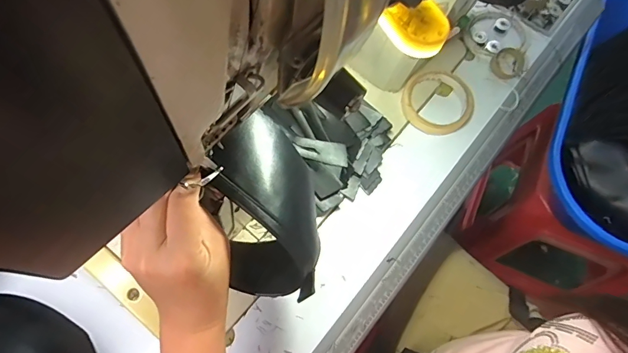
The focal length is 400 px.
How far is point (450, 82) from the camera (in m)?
0.504
